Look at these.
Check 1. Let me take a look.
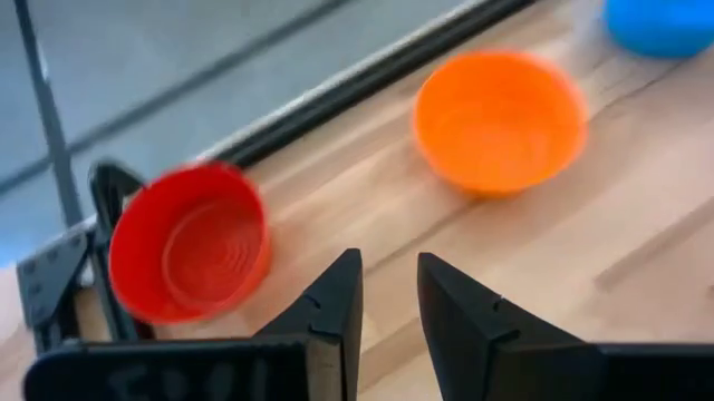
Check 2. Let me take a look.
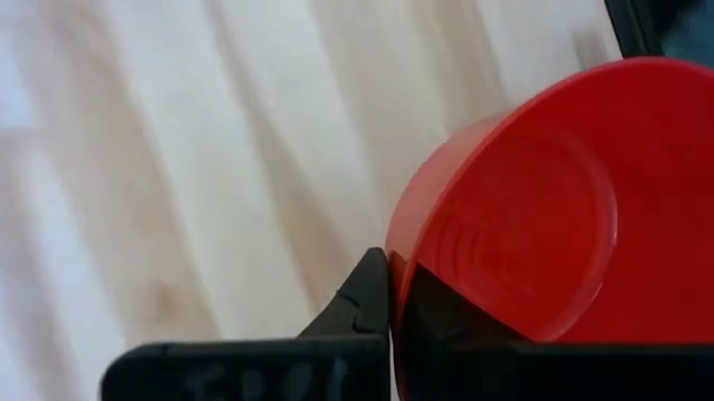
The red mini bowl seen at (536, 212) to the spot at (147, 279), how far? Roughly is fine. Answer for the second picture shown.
17cm
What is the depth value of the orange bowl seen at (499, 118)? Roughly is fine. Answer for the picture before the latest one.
31cm
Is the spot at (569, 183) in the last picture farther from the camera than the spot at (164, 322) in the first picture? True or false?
False
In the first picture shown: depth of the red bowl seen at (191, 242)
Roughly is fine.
30cm
